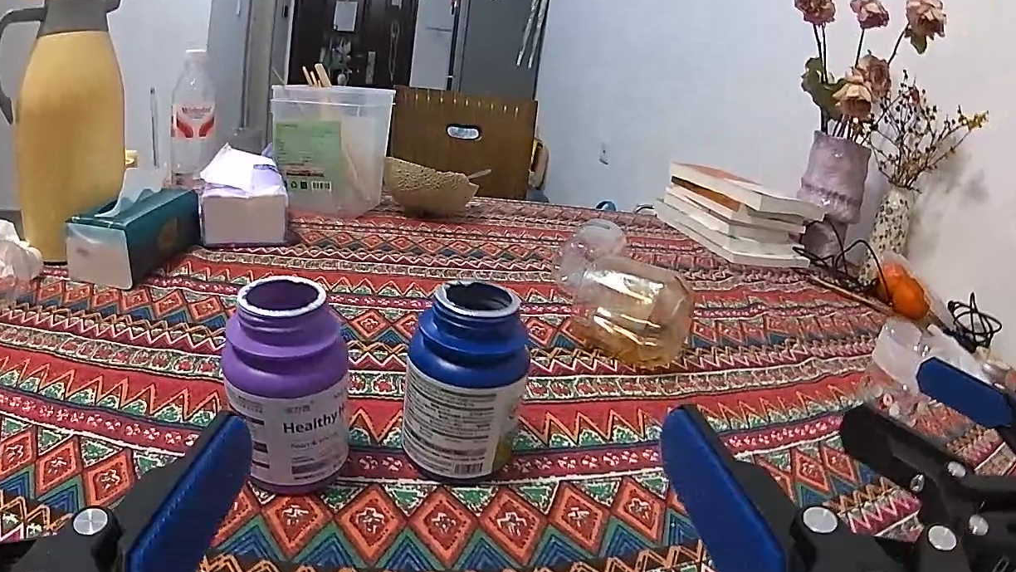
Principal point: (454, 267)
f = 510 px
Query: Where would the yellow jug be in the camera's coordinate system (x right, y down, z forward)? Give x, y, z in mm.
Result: (-393, -158, 394)
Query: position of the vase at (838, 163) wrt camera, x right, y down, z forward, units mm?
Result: (680, -189, 700)
